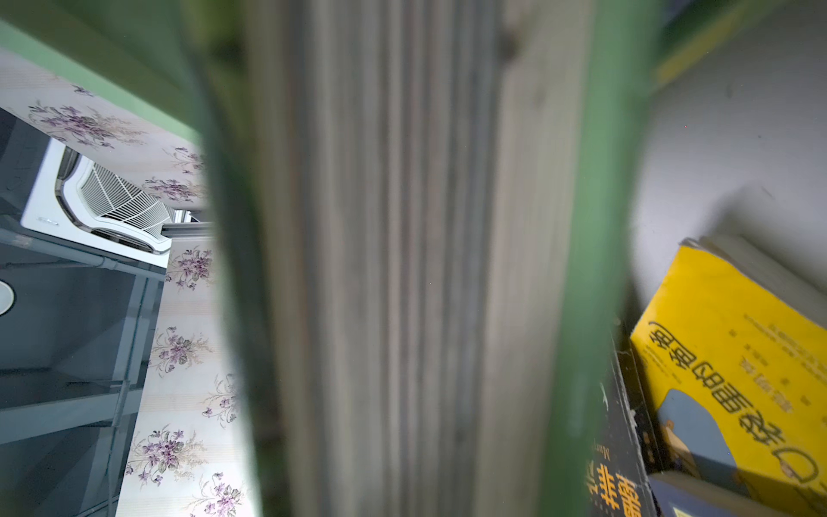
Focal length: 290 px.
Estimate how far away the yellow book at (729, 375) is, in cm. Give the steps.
True size ≈ 12.2 cm
Edges: (729, 262), (729, 489)
Apparent size = 489 − 262 = 227 px
Depth = focal length × true size ÷ apparent size = 290 × 12.2 ÷ 227 = 15.6 cm
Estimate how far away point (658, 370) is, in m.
0.210
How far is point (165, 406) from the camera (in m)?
0.760
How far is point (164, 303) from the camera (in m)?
0.829
